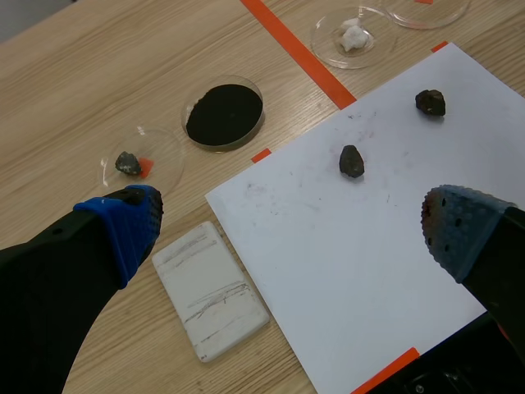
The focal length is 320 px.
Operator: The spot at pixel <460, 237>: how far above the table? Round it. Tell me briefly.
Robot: Measured up from the table, the spot at pixel <460, 237> is at 18 centimeters.
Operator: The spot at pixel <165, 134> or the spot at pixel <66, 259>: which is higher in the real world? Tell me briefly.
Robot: The one that's higher is the spot at pixel <66, 259>.
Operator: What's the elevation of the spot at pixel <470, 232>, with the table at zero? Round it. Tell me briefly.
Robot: The spot at pixel <470, 232> is 18 centimeters above the table.
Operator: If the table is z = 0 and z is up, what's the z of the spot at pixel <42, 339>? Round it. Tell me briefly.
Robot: The spot at pixel <42, 339> is 21 centimeters above the table.
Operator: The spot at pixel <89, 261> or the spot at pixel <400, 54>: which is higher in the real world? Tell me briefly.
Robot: The one that's higher is the spot at pixel <89, 261>.
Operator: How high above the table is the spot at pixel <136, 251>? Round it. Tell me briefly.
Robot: The spot at pixel <136, 251> is 18 centimeters above the table.
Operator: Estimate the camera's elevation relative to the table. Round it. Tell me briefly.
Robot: The lens's height over the table is 27 centimeters.
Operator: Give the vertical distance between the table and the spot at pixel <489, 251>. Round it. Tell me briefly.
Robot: The spot at pixel <489, 251> is 18 centimeters above the table.
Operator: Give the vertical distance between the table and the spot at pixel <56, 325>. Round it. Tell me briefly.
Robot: Relative to the table, the height of the spot at pixel <56, 325> is 21 centimeters.
